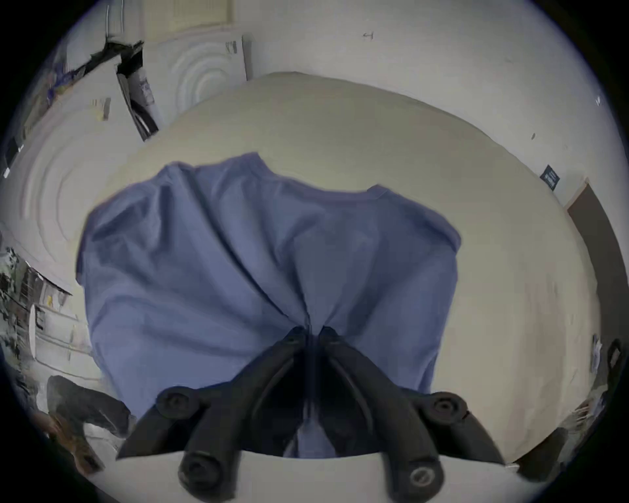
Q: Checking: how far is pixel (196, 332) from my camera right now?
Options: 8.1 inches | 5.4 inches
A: 5.4 inches
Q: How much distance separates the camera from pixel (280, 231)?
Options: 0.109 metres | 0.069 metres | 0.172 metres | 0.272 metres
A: 0.172 metres
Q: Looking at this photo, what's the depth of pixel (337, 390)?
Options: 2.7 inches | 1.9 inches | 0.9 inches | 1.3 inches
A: 2.7 inches
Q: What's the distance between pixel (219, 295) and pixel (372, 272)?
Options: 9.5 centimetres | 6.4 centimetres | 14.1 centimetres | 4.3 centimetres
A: 14.1 centimetres
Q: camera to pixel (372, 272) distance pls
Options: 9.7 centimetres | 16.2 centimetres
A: 16.2 centimetres
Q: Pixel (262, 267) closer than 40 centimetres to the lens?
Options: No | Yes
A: Yes
